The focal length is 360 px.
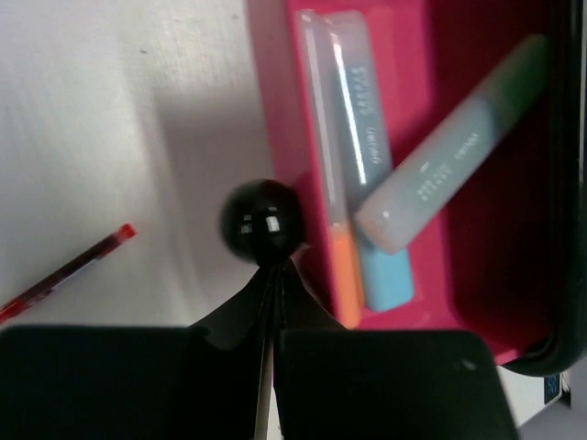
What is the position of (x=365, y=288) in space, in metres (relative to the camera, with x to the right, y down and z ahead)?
(0.031, 0.027, 0.154)

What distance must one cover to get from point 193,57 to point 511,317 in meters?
0.237

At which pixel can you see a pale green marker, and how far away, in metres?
(458, 147), 0.139 metres

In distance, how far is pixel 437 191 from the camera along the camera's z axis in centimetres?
13.9

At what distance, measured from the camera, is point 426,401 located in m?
0.030

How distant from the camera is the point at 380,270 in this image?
151 millimetres

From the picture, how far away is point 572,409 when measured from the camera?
534 mm

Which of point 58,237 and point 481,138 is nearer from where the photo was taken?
point 481,138

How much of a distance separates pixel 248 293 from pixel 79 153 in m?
0.177

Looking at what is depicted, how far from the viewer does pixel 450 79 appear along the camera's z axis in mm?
156

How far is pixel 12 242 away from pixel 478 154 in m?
0.253

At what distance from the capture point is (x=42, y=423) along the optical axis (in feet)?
0.094

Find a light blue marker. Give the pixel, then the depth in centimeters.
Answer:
(378,202), 13.6 centimeters

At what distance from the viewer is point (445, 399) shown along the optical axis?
30 mm

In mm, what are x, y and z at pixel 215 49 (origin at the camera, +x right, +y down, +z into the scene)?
(-52, -119, 240)

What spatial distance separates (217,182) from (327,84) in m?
0.146

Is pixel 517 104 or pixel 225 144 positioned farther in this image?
pixel 225 144

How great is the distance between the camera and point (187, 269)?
256mm

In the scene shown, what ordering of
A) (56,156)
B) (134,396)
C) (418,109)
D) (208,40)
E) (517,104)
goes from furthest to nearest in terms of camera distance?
(208,40) → (56,156) → (418,109) → (517,104) → (134,396)

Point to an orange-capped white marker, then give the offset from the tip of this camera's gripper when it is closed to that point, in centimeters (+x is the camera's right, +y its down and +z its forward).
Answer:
(332, 192), offset (2.0, -2.8, -2.0)
